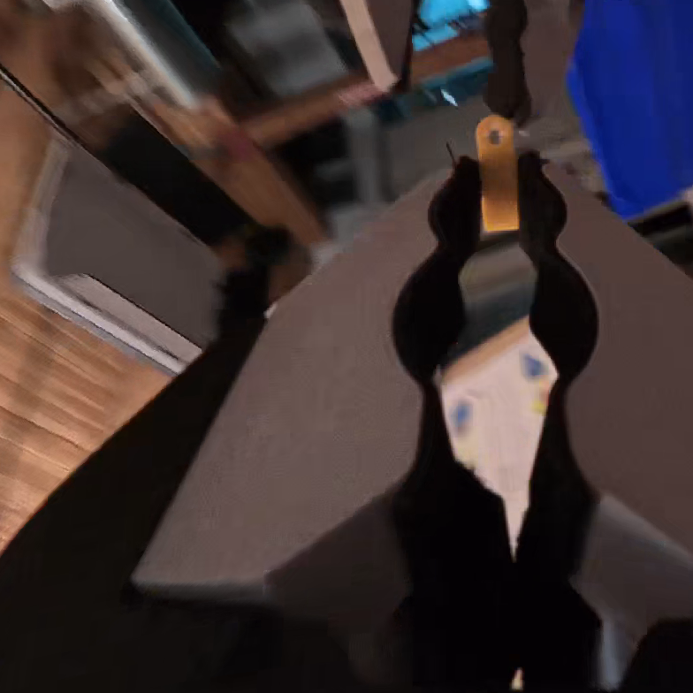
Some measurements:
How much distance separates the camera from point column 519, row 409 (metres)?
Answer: Approx. 0.63 m.
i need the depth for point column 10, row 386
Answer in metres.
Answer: Approx. 3.70 m.
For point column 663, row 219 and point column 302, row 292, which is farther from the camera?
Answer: Point column 663, row 219.
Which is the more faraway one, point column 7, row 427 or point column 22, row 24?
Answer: Point column 22, row 24.
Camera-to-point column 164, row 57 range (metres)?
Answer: Approx. 3.85 m.
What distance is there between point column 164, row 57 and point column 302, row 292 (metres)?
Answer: Approx. 4.15 m.
